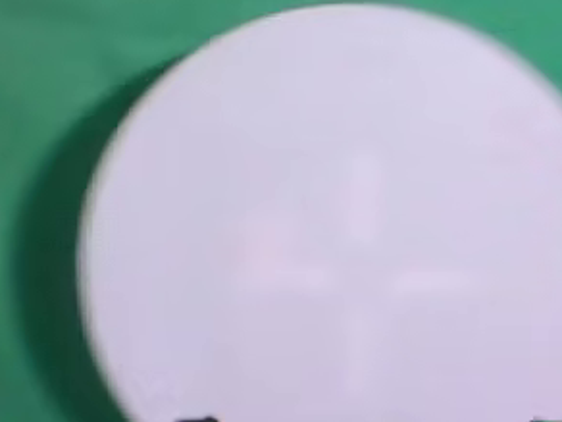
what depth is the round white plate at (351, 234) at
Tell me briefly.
It's about 213 millimeters away.

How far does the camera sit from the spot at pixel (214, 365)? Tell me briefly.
It's roughly 217 millimeters from the lens.

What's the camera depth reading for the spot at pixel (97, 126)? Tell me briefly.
About 227 millimeters.

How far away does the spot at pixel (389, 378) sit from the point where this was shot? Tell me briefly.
About 216 millimeters from the camera.

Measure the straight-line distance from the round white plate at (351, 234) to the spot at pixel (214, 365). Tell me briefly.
It's about 43 millimeters.

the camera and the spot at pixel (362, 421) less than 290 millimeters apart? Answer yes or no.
Yes

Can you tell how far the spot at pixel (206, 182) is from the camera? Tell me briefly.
The camera is 212 millimeters from the spot at pixel (206, 182).

